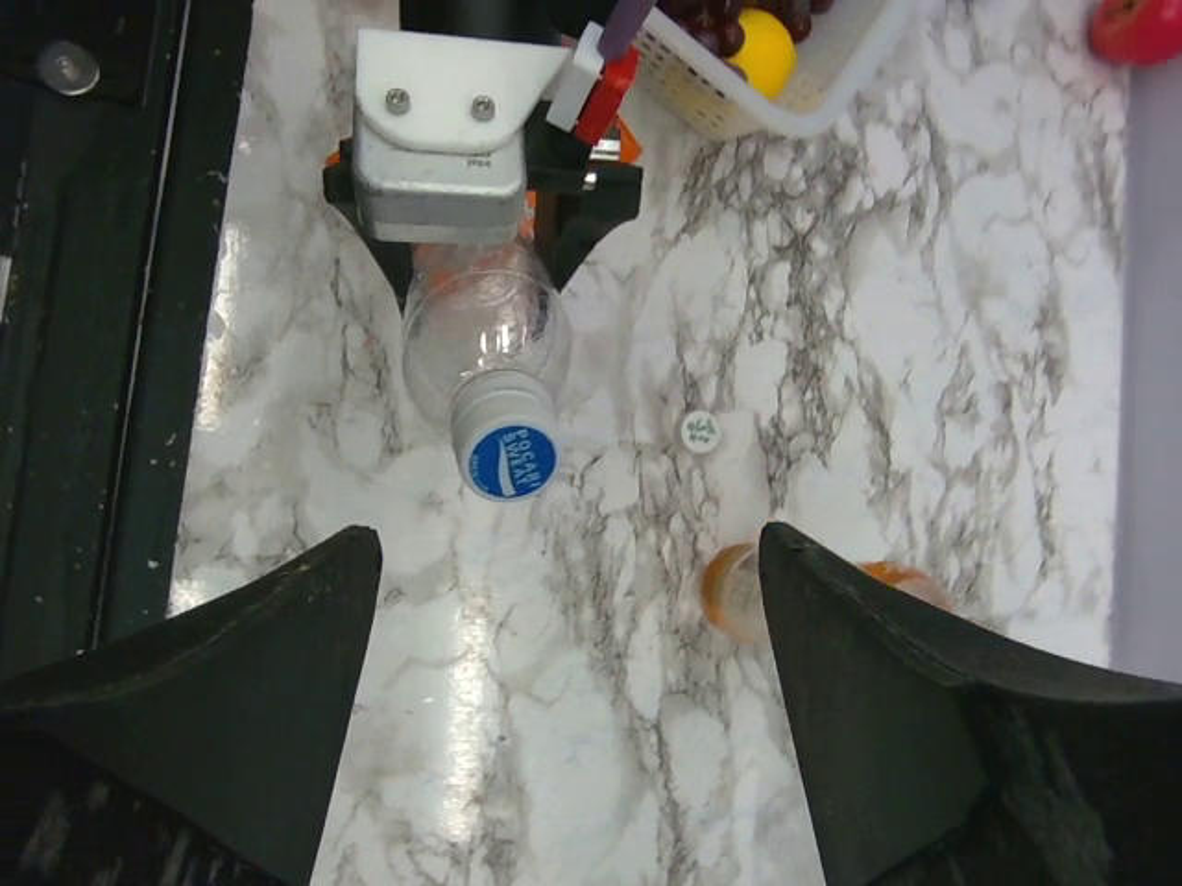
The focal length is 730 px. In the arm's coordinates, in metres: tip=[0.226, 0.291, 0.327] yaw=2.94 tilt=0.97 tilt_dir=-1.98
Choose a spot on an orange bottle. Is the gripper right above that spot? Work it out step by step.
Orange bottle: pixel (737, 595)
Spot straight below the gripper: (439, 515)
Offset right in the picture ~ 0.174 m
Offset up in the picture ~ -0.050 m
Picture right, in the arm's axes = (cos(yaw), sin(yaw)) = (cos(2.94), sin(2.94)) = (-0.980, 0.200)
Picture up, in the arm's axes = (-sin(yaw), cos(yaw)) = (-0.200, -0.980)
Move = offset right * picture right + offset up * picture up = 0.174 * (-0.980, 0.200) + (-0.050) * (-0.200, -0.980) = (-0.161, 0.084) m
Goal = tip + move = (0.226, 0.291) + (-0.161, 0.084) = (0.065, 0.375) m
Length of the move = sqrt((-0.161)**2 + 0.084**2) = 0.182 m
Lined up (within 0.02 m)? 0.182 >= 0.02, so no
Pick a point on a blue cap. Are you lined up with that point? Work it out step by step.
Blue cap: pixel (508, 460)
Spot straight below the gripper: (439, 515)
Offset right in the picture ~ -0.004 m
Offset up in the picture ~ 0.020 m
Picture right, in the arm's axes = (cos(yaw), sin(yaw)) = (cos(2.94), sin(2.94)) = (-0.980, 0.200)
Picture up, in the arm's axes = (-sin(yaw), cos(yaw)) = (-0.200, -0.980)
Move = offset right * picture right + offset up * picture up = -0.004 * (-0.980, 0.200) + 0.020 * (-0.200, -0.980) = (0.000, -0.020) m
Goal = tip + move = (0.226, 0.291) + (0.000, -0.020) = (0.226, 0.271) m
Length of the move = sqrt(0.000**2 + (-0.020)**2) = 0.02000 m
Lined up (within 0.02 m)? 0.02000 >= 0.02, so no
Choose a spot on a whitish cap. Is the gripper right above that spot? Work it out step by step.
Whitish cap: pixel (700, 431)
Spot straight below the gripper: (439, 515)
Offset right in the picture ~ 0.173 m
Offset up in the picture ~ 0.055 m
Picture right, in the arm's axes = (cos(yaw), sin(yaw)) = (cos(2.94), sin(2.94)) = (-0.980, 0.200)
Picture up, in the arm's axes = (-sin(yaw), cos(yaw)) = (-0.200, -0.980)
Move = offset right * picture right + offset up * picture up = 0.173 * (-0.980, 0.200) + 0.055 * (-0.200, -0.980) = (-0.181, -0.019) m
Goal = tip + move = (0.226, 0.291) + (-0.181, -0.019) = (0.045, 0.272) m
Length of the move = sqrt((-0.181)**2 + (-0.019)**2) = 0.182 m
Lined up (within 0.02 m)? 0.182 >= 0.02, so no
